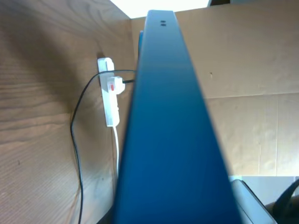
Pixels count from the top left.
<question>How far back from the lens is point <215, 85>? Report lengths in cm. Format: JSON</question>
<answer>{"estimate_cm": 92.0}</answer>
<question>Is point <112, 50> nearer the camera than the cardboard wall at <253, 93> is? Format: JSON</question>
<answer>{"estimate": true}</answer>
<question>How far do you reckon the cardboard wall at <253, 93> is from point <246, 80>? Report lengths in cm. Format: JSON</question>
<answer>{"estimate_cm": 6.7}</answer>
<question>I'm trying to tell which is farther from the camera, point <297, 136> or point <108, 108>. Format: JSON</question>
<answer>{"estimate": "point <297, 136>"}</answer>
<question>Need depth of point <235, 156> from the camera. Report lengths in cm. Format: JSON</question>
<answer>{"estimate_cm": 96.2}</answer>
